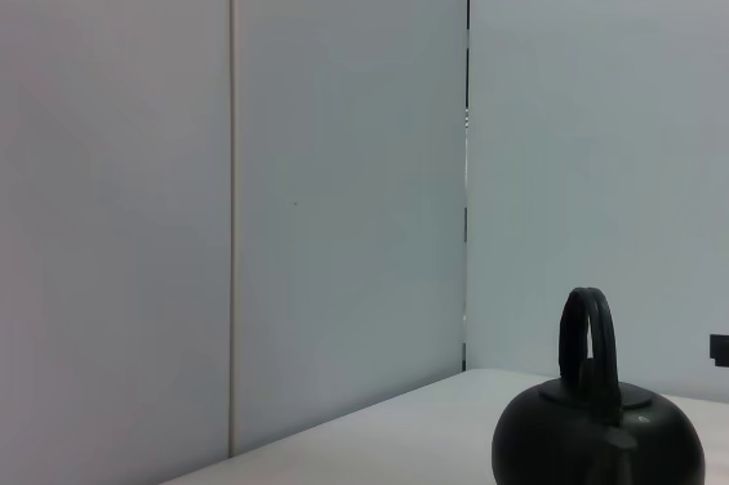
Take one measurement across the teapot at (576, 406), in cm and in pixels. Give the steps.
True size ≈ 10.9 cm
Edges: (506, 406), (676, 406)
Size in the image = 676 - 506 = 170 px
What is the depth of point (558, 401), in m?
0.497
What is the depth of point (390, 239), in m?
0.849
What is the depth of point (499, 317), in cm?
97.6
